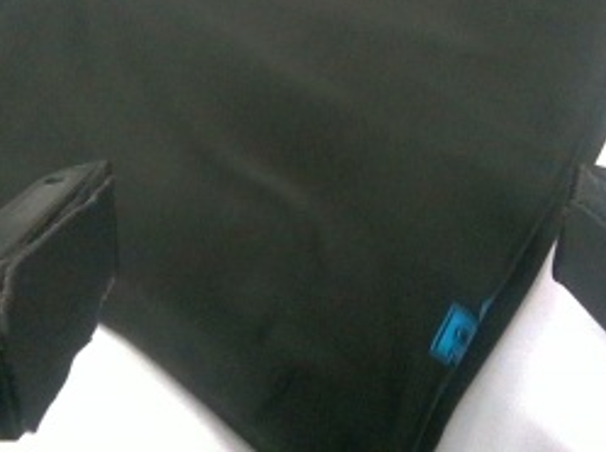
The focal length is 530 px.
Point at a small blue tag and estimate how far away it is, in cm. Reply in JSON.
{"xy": [456, 334], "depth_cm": 12.9}
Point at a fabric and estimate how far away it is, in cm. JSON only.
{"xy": [334, 44], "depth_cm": 17.6}
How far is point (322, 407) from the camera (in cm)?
12.6
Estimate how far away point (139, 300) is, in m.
0.141
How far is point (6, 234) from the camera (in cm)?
6.8
